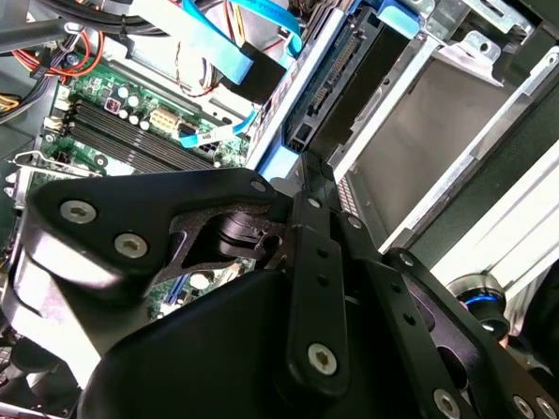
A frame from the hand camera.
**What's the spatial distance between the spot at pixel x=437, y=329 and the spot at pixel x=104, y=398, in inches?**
3.5 inches.

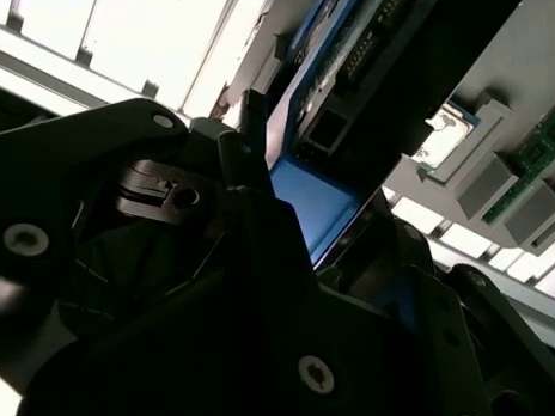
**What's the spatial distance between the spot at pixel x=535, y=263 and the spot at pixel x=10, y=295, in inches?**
13.0 inches.

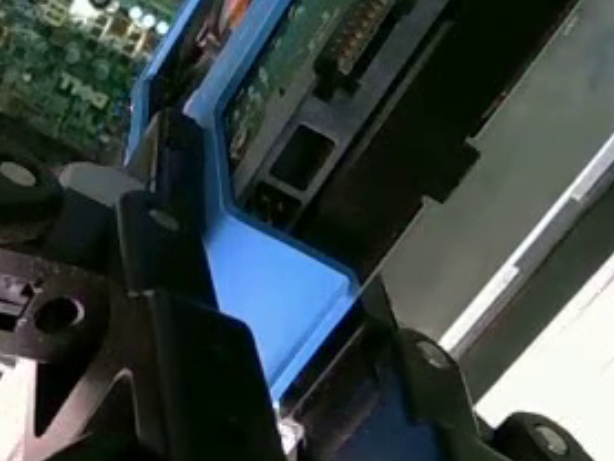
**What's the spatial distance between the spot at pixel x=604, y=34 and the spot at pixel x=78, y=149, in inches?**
10.1 inches.

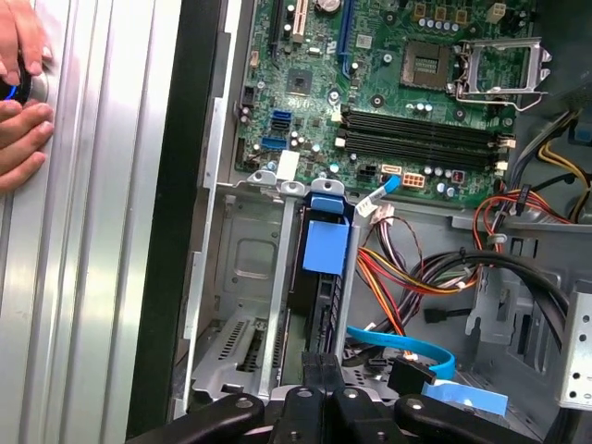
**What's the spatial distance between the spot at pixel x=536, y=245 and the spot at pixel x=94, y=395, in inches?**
16.6 inches.

